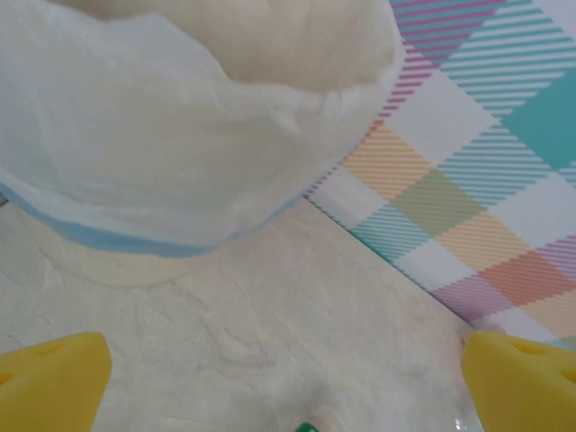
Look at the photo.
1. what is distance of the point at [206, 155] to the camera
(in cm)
approximately 14.6 cm
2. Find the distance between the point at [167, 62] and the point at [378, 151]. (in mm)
approximately 381 mm
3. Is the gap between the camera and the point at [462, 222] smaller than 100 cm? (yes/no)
yes
